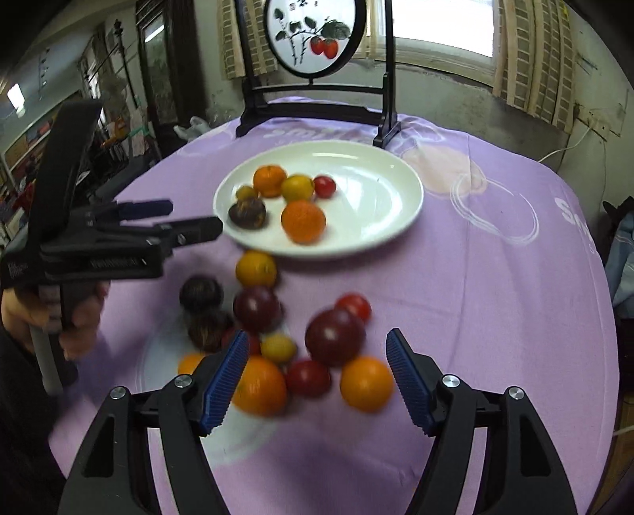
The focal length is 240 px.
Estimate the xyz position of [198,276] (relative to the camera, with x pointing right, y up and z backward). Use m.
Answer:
(-0.119, -0.006, -0.221)

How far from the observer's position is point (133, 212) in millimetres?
174

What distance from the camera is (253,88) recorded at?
46.7 cm

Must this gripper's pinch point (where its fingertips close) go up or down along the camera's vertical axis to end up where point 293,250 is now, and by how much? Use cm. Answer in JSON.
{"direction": "up", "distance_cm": 5.3}

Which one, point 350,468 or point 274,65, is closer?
point 350,468

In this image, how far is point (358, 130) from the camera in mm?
450

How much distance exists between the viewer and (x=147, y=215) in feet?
0.63

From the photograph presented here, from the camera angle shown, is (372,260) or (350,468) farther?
(372,260)

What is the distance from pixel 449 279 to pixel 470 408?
18.4 centimetres

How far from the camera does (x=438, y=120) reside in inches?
32.26

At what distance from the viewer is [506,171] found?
12.75 inches

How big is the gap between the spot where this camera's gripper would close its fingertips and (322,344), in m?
0.03

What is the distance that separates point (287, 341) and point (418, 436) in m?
0.12

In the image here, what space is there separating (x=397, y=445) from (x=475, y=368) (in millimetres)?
89

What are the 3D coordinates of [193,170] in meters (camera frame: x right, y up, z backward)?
(-0.245, 0.194, -0.405)

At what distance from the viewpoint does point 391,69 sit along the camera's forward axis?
0.31 meters

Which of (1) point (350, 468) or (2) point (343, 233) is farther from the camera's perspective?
(2) point (343, 233)

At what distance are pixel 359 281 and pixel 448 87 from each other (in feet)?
3.29

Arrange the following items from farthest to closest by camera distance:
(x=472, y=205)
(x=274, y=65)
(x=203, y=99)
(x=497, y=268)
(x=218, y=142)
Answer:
(x=203, y=99) → (x=274, y=65) → (x=218, y=142) → (x=472, y=205) → (x=497, y=268)

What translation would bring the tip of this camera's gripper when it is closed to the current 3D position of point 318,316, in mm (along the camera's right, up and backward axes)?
(-1, 5, -36)

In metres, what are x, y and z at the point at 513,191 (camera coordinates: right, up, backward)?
(0.319, 0.129, -0.289)

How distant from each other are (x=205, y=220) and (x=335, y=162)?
26.4 centimetres

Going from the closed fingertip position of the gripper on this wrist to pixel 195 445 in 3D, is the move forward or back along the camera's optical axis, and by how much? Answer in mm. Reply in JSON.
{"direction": "back", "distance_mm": 83}

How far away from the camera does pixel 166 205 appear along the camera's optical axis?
20.8cm

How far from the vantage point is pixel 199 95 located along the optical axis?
118.3cm

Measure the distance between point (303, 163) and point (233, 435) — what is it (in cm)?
36.7

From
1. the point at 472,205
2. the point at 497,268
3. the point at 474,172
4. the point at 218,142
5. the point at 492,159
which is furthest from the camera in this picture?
the point at 218,142
